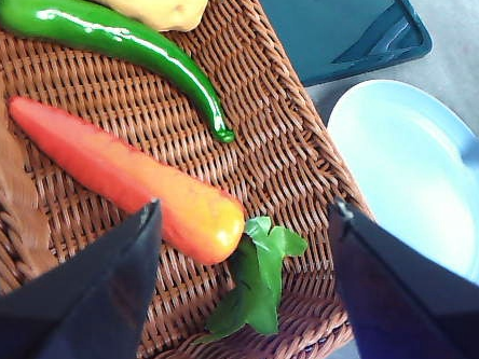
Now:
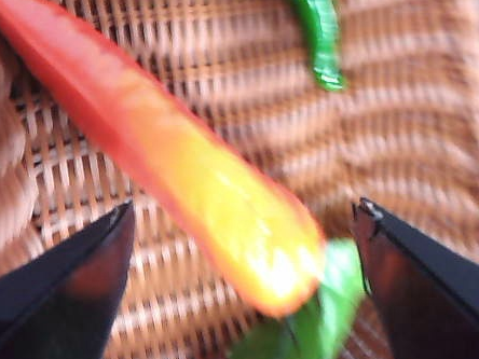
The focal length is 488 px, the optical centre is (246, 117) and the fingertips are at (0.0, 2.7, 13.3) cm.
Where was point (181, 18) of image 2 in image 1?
[124, 115]
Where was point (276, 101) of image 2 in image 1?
[197, 156]
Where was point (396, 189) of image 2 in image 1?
[290, 191]
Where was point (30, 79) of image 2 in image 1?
[39, 157]
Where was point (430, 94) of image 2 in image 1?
[288, 123]
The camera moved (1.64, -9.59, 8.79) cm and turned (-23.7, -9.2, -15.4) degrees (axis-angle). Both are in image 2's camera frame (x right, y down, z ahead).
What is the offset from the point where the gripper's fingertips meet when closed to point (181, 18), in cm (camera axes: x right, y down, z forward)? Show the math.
Same point in image 1: (124, 115)
Lens distortion: small
With the camera's turn undone = (124, 115) rotated by (23.7, 9.2, 15.4) degrees = (231, -120)
Disparity in y = -120 - 18 = -138 px
Pixels from centre = -120 - 117 = -237 px
Depth = (focal length * move down - pixels from centre * move ahead) / disparity = (488 * (-9.59) - (-237) * 8.79) / (-138) = (-4679.92 - (-2083.23)) / (-138) = -2596.69 / (-138) = 18.8 cm
Right of the camera = (x - centre x) * depth / focal length = (181 - 246) * 18.8 / 488 = -2.5 cm
Down from the camera = (y - centre y) * depth / focal length = (18 - 117) * 18.8 / 488 = -3.8 cm
From the fingertips = (right, down, depth) - fingertips = (-2.5, -3.8, 18.8) - (0.0, 2.7, 13.3) = (-2.5, -6.5, 5.5) cm
Between the fingers? no
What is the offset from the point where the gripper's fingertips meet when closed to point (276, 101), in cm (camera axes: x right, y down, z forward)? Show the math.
Same point in image 1: (197, 156)
Lens distortion: small
With the camera's turn undone = (197, 156) rotated by (23.7, 9.2, 15.4) degrees = (295, -55)
Disparity in y = -55 - 101 = -156 px
Pixels from centre = -55 - 117 = -172 px
Depth = (focal length * move down - pixels from centre * move ahead) / disparity = (488 * (-9.59) - (-172) * 8.79) / (-156) = (-4679.92 - (-1511.88)) / (-156) = -3168.04 / (-156) = 20.3 cm
Right of the camera = (x - centre x) * depth / focal length = (276 - 246) * 20.3 / 488 = 1.2 cm
Down from the camera = (y - centre y) * depth / focal length = (101 - 117) * 20.3 / 488 = -0.7 cm
From the fingertips = (right, down, depth) - fingertips = (1.2, -0.7, 20.3) - (0.0, 2.7, 13.3) = (1.2, -3.4, 7.0) cm
Between the fingers? no
